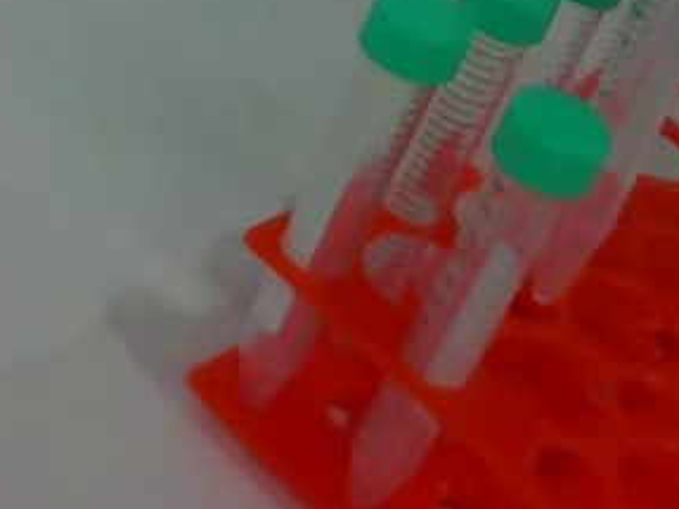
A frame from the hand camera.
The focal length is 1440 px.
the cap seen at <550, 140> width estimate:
0.020 m
